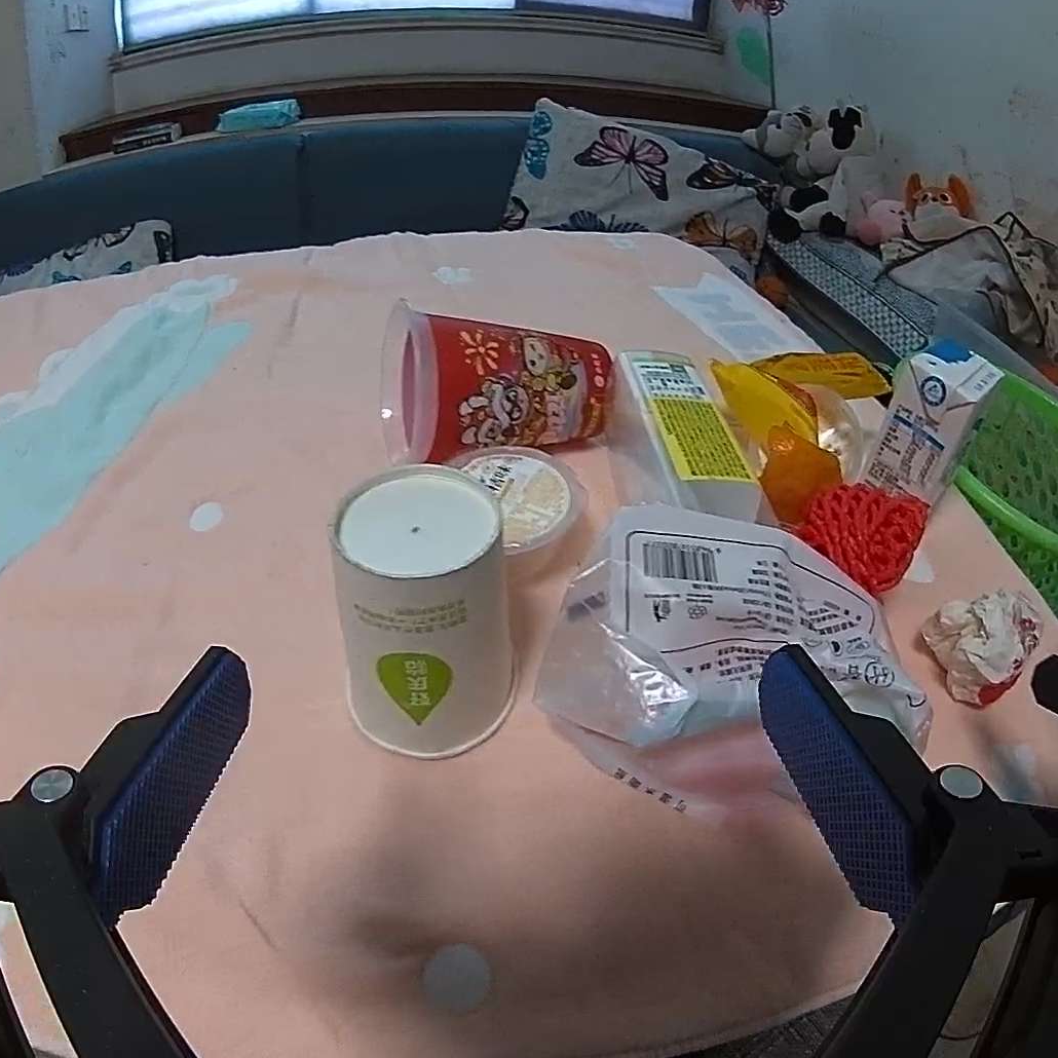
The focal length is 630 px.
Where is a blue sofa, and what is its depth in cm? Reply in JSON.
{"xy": [336, 187], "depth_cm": 123.5}
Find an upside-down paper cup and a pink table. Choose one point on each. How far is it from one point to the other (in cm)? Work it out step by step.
Upside-down paper cup: pixel (419, 609), depth ~ 17.5 cm
Pink table: pixel (110, 536), depth ~ 28.8 cm
Gap across the image ~ 18.2 cm
Depth gap = 28.8 - 17.5 = 11.3 cm
Total distance = sqrt(gap across the image**2 + depth gap**2) = sqrt(18.2**2 + 11.3**2) = 21.4 cm
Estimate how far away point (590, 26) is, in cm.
167.4
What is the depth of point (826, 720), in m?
0.083
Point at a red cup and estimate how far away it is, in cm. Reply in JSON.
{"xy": [500, 393], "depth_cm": 30.2}
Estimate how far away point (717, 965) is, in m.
0.147
